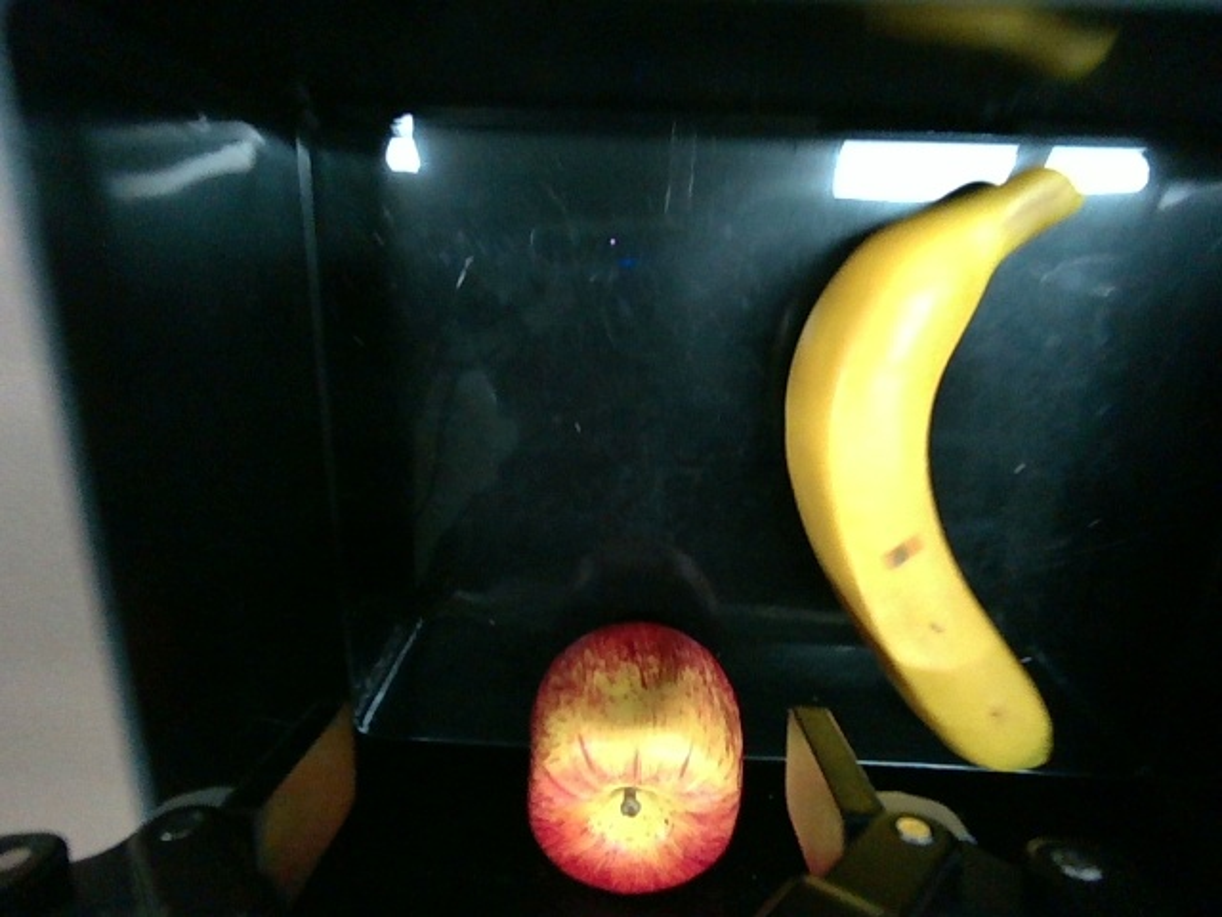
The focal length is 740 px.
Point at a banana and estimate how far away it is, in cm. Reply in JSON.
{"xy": [884, 329], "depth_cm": 18.8}
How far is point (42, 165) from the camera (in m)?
0.133
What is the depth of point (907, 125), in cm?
21.0
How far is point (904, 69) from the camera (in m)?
0.170
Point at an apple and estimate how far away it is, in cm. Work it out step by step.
Pixel: (634, 793)
Edge pixels: (531, 758), (741, 758)
Apparent span = 741 - 531 = 210 px
Actual span ≈ 6.3 cm
Distance from the camera = focal length · actual span / apparent span = 740 · 6.3 / 210 = 22.2 cm
